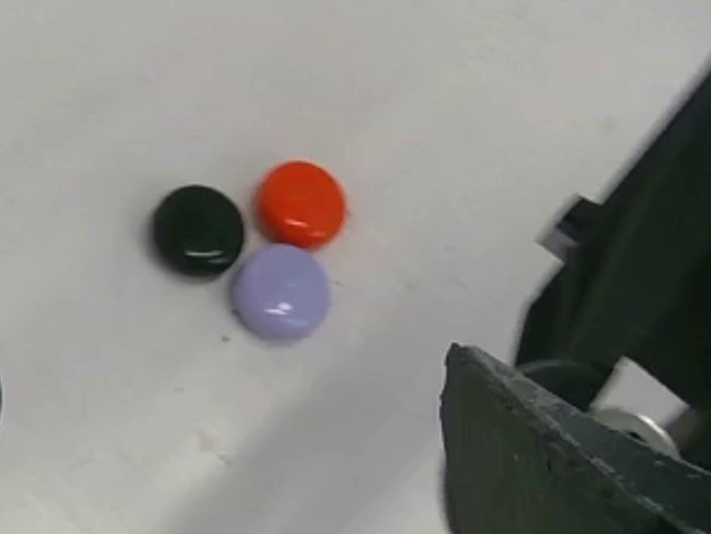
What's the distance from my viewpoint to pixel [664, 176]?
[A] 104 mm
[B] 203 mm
[B]
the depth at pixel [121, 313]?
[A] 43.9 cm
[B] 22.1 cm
[A]
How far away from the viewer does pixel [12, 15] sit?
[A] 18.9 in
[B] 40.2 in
[A]
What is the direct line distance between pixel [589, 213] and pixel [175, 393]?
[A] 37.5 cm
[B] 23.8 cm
[B]
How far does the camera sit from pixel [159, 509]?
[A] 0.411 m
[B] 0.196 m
[A]
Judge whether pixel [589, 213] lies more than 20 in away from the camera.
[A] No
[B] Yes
[A]
